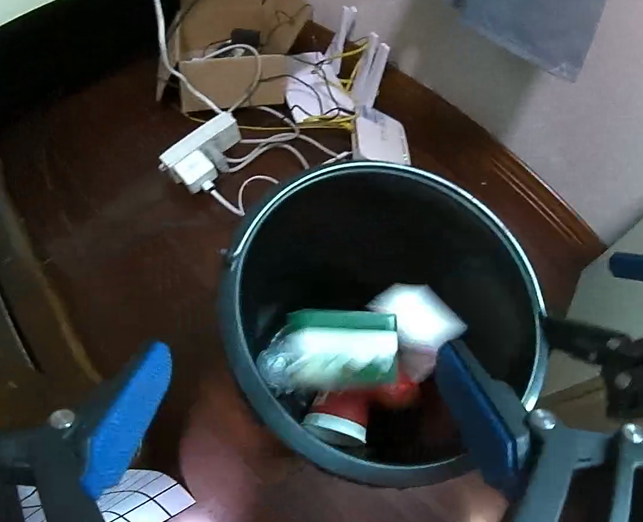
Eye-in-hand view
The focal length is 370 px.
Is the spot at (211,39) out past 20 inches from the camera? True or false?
true
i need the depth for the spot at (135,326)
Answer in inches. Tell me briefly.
16.3 inches, roughly.
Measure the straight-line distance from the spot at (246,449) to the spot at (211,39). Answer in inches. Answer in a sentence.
That's roughly 31.8 inches.
